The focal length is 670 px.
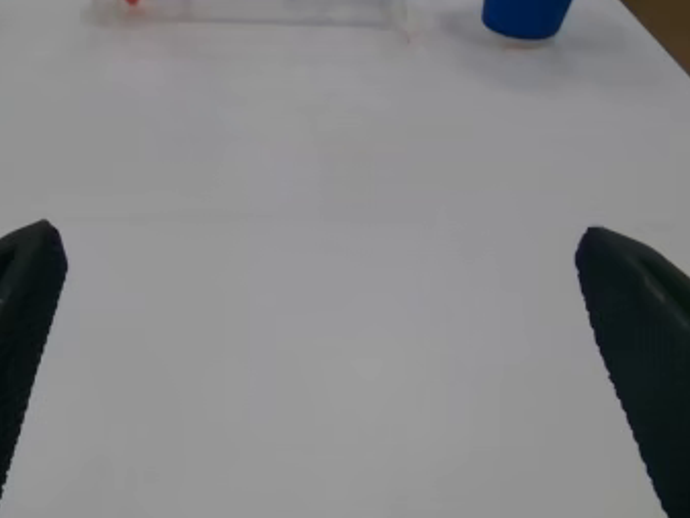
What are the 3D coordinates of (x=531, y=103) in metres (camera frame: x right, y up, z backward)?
(0.121, 0.102, -0.457)

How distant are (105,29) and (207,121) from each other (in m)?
0.155

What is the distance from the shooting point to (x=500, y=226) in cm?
35.9

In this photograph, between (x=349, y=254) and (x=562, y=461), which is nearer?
(x=562, y=461)

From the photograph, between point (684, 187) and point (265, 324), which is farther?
point (684, 187)

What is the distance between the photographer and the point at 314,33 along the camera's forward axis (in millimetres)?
510

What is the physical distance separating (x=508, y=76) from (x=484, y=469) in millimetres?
316

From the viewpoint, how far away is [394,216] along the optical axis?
0.358m

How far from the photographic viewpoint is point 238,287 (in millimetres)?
308

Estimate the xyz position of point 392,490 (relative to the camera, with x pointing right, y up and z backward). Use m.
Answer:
(0.017, -0.084, -0.241)

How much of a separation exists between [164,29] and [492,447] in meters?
0.394

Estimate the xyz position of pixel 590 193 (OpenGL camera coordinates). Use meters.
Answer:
(0.135, 0.036, -0.388)

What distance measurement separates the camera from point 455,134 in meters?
0.422

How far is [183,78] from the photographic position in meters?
0.446

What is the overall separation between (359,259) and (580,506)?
146 millimetres

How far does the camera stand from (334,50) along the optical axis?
495 mm

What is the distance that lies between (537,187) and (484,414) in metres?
0.165

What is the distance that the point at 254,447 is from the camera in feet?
0.813

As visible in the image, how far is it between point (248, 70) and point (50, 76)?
0.446 feet

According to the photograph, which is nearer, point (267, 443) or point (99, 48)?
point (267, 443)

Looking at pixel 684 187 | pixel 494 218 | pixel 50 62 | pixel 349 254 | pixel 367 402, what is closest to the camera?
pixel 367 402

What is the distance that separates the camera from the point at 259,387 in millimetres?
268

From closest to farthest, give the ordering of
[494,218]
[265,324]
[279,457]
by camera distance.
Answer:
[279,457], [265,324], [494,218]
